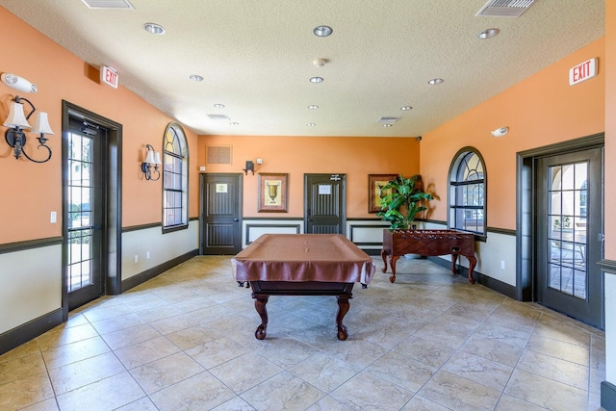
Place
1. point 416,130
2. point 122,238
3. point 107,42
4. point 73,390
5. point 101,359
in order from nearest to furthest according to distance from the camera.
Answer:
point 73,390 → point 101,359 → point 107,42 → point 122,238 → point 416,130

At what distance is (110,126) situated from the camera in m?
3.85

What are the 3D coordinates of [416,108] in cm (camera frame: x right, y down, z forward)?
(187, -168, 492)

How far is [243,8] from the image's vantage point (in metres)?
2.39

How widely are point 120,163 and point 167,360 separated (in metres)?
2.91

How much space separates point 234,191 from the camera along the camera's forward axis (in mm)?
6953

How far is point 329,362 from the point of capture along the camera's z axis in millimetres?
2352

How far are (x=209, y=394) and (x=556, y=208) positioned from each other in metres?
4.27

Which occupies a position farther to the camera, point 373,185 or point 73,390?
point 373,185

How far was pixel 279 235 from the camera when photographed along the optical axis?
4.50 meters

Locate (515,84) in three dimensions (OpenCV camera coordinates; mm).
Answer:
(2842, -1662, 3906)

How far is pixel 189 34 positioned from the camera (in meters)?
2.77

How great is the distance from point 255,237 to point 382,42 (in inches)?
201

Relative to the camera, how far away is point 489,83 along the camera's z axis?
388 cm

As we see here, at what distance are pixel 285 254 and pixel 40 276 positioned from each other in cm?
244

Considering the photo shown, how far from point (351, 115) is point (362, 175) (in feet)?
6.68

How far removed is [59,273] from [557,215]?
5.79 m

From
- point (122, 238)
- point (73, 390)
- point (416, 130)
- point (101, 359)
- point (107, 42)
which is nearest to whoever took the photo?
point (73, 390)

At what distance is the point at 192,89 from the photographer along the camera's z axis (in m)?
4.16

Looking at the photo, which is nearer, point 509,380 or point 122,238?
point 509,380

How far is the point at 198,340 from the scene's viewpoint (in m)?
2.71

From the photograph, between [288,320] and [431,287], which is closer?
[288,320]

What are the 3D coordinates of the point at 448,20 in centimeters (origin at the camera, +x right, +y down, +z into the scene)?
(125, -164, 254)
